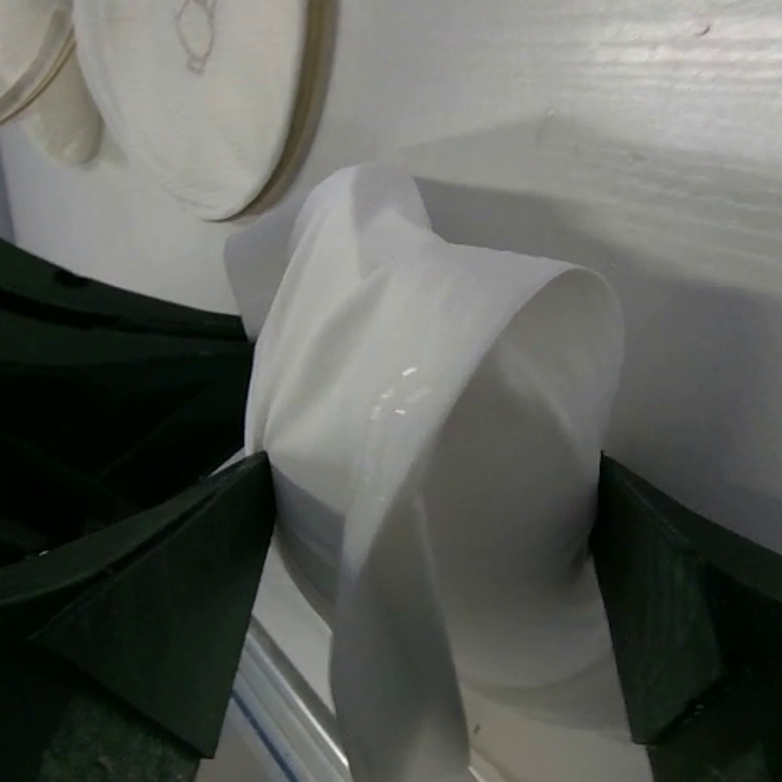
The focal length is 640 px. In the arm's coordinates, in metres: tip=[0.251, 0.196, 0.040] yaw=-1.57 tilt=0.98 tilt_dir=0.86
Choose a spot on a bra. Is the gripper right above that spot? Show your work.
Bra: at (456, 408)
Going straight down, the gripper lands at: (430, 467)
Offset right in the image ≈ 0.032 m
Offset up in the image ≈ 0.027 m
Image right, in the arm's axes = (cos(yaw), sin(yaw)) = (cos(-1.57), sin(-1.57)) = (0.001, -1.000)
Image up, in the arm's axes = (-sin(yaw), cos(yaw)) = (1.000, 0.001)
Move = offset right × image right + offset up × image up = 0.032 × (0.001, -1.000) + 0.027 × (1.000, 0.001) = (0.027, -0.032) m
Goal = tip + move = (0.251, 0.196) + (0.027, -0.032) = (0.278, 0.164) m
Length of the move = √(0.027² + (-0.032)²) = 0.042 m
Lined up (within 0.02 m)? 0.042 ≥ 0.02, so no
